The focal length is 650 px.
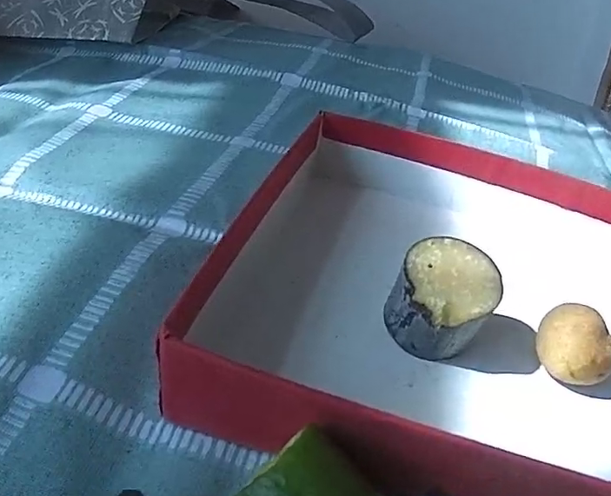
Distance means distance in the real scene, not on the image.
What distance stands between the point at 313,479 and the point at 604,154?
1.374ft

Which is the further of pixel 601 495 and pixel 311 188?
pixel 311 188

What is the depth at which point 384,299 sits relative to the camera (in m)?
0.250

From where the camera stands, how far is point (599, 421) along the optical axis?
21.2 cm

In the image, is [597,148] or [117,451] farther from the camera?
[597,148]

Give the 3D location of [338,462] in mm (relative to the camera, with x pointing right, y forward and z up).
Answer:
(8, 148, -51)

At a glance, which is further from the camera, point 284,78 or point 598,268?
point 284,78

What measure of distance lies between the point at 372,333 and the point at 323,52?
36.5 cm

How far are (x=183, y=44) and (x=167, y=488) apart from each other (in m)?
0.410

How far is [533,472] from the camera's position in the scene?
15.1cm

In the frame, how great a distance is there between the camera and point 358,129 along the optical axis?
32.1cm

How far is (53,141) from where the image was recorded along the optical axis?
1.101 feet

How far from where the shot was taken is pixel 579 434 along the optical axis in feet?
0.673

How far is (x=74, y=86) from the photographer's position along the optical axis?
1.345 ft

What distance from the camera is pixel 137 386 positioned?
196 millimetres

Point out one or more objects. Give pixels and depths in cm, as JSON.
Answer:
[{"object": "red box", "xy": [521, 483], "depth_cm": 15.5}, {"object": "eggplant chunk", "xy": [445, 296], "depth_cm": 20.7}]

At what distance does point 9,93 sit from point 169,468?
314 mm

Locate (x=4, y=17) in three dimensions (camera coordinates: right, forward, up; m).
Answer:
(-0.237, 0.460, 0.194)
